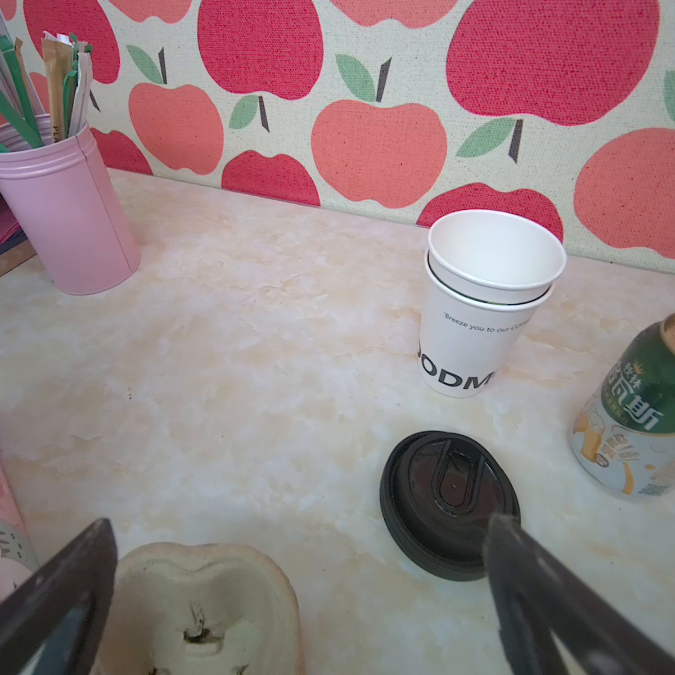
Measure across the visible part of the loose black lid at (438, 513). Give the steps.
Physical size ≈ 8.5 cm
Opposite edges: (411, 559), (480, 444)
Size in the image = √((480 − 411)² + (559 − 444)²) = 134 px
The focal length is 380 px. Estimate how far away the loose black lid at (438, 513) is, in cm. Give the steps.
Distance from the camera = focal length × physical size / size in the image = 380 × 8.5 / 134 = 24.1 cm
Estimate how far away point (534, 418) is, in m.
0.310
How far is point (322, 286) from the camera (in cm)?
43.9
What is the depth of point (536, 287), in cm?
23.1
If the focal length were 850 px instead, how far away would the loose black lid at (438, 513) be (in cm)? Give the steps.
Distance from the camera = focal length × physical size / size in the image = 850 × 8.5 / 134 = 53.9 cm
